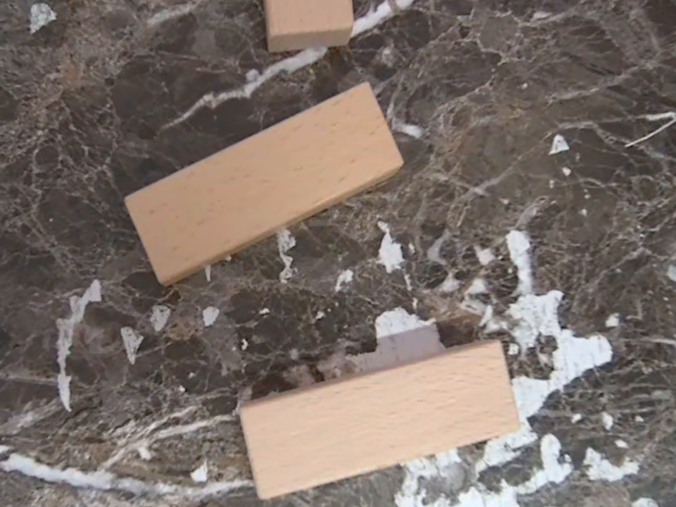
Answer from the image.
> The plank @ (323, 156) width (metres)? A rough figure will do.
0.03 m
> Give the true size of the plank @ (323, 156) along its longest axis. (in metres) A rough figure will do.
0.09 m
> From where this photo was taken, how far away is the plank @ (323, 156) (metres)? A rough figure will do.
0.20 m
